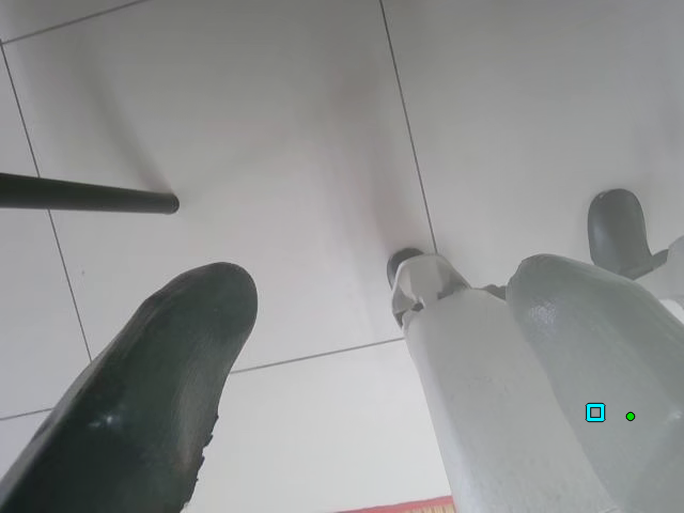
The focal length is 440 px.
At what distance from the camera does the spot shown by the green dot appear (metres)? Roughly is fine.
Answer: 0.06 m
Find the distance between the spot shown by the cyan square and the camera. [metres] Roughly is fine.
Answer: 0.07 m
